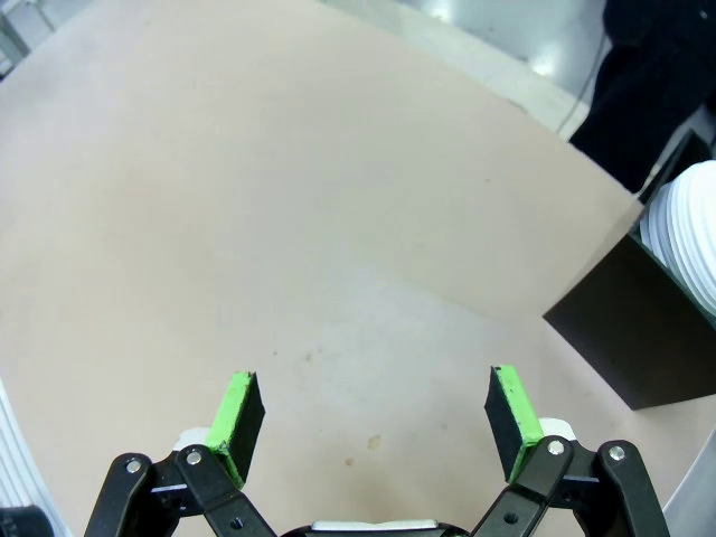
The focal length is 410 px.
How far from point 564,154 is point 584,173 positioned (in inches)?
1.04

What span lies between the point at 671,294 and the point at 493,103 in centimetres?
28.0

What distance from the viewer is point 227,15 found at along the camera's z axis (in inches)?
18.95

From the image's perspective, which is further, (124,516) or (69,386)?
(69,386)

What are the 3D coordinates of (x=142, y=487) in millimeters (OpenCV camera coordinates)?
(-54, 53, 82)

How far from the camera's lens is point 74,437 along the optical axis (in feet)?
0.958

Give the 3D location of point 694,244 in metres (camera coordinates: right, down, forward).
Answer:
(0.170, -0.016, 0.156)

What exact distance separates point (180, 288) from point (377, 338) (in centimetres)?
17.6

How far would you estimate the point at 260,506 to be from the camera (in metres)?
0.264

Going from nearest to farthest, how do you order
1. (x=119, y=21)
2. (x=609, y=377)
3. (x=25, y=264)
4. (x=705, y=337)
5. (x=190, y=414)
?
1. (x=705, y=337)
2. (x=609, y=377)
3. (x=190, y=414)
4. (x=25, y=264)
5. (x=119, y=21)

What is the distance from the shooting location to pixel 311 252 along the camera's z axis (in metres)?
0.330

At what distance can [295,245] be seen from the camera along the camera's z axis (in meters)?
0.334

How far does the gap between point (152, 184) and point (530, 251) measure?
0.367 m

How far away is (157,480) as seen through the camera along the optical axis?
0.089 meters

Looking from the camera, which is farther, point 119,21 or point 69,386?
point 119,21

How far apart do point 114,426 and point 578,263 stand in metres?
0.418

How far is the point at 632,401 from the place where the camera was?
247 millimetres

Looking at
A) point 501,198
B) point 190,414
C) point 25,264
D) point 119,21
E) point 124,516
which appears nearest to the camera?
point 124,516

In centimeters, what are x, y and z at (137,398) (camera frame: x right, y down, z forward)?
(-18.8, 10.4, 30.0)

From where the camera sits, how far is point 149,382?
305 millimetres

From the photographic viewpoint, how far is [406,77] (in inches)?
15.43

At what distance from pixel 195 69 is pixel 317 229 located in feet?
0.982

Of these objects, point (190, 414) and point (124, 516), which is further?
point (190, 414)
